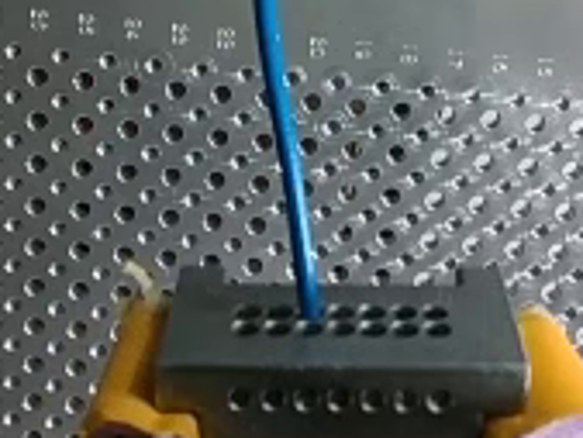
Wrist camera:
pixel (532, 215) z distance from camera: 47 centimetres
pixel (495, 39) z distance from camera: 44 centimetres
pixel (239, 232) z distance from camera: 48 centimetres
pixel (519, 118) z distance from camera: 45 centimetres
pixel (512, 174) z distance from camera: 46 centimetres
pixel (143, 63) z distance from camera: 45 centimetres
